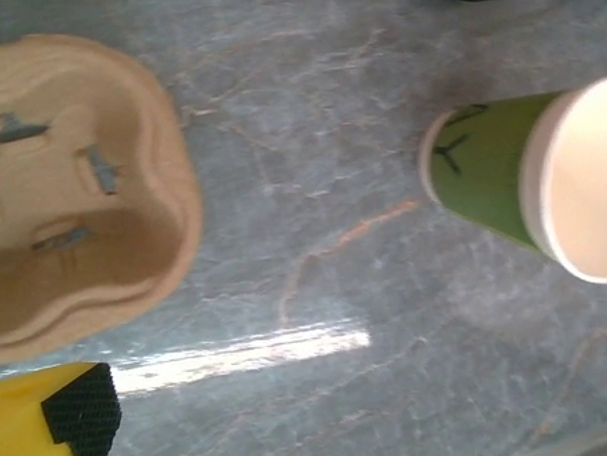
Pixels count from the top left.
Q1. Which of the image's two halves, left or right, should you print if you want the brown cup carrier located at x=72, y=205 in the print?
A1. Left

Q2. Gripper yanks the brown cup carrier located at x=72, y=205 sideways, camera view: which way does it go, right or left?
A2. Right

